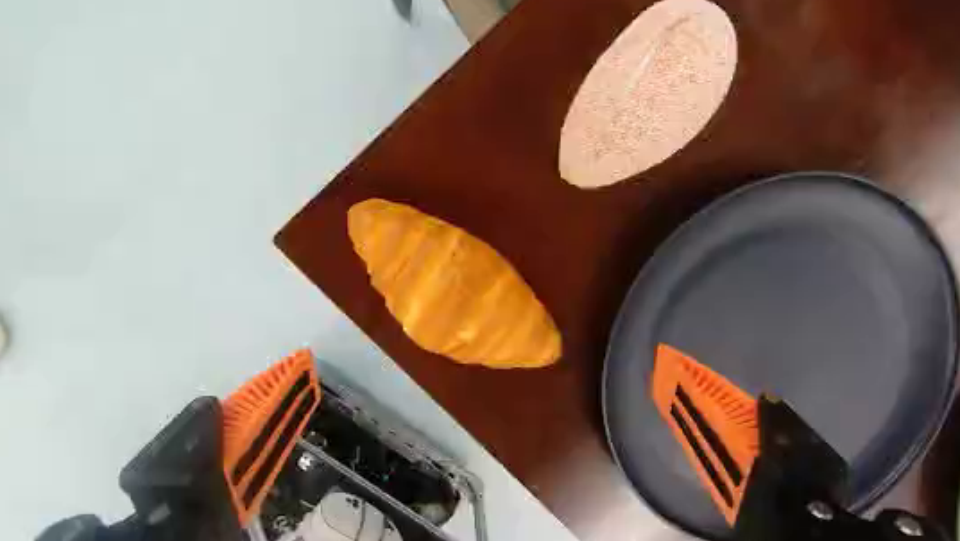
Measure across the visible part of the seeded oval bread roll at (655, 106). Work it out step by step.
True size ~ 5.8 cm
Endpoints: (603, 54), (688, 139)
Size in the image = sqrt((688 - 603)**2 + (139 - 54)**2) = 120 px
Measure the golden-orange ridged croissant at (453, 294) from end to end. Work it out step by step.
True size ~ 12.8 cm
Endpoints: (362, 203), (526, 366)
Size in the image = sqrt((526 - 362)**2 + (366 - 203)**2) = 231 px
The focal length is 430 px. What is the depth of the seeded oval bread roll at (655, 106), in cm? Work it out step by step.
Depth = focal length * true size / size in the image = 430 * 5.8 / 120 = 20.8 cm
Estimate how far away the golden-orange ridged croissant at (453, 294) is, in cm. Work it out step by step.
Depth = focal length * true size / size in the image = 430 * 12.8 / 231 = 23.8 cm
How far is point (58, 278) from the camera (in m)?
0.970
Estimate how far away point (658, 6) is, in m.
0.206
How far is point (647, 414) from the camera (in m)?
0.282
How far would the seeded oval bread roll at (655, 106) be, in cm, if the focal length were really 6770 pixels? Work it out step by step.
Depth = focal length * true size / size in the image = 6770 * 5.8 / 120 = 327.2 cm
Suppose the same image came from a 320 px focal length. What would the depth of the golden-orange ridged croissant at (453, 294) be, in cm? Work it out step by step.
Depth = focal length * true size / size in the image = 320 * 12.8 / 231 = 17.7 cm
